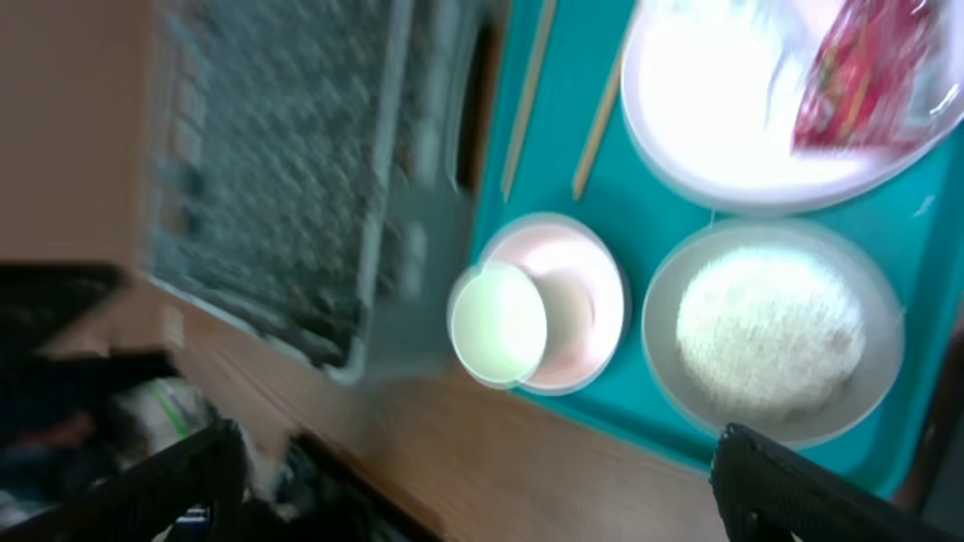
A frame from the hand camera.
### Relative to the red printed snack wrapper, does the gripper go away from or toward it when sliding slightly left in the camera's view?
away from

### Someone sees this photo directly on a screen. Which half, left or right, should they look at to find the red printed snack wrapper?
right

